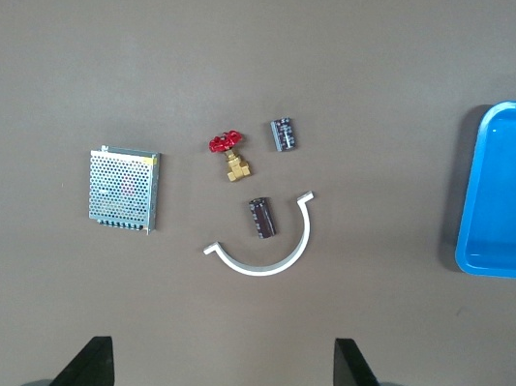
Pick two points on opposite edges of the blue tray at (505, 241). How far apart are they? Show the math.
True size: about 26.6 cm
Opposite edges: (504, 102), (504, 277)
Size in pixels = 277 - 102 = 175 px
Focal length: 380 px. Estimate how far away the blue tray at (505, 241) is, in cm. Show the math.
Distance = focal length * true size / size in pixels = 380 * 26.6 / 175 = 57.8 cm
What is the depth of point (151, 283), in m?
0.66
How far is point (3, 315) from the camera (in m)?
0.69
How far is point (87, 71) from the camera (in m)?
0.59
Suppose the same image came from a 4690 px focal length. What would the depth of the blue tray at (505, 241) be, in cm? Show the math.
Distance = focal length * true size / size in pixels = 4690 * 26.6 / 175 = 712.9 cm
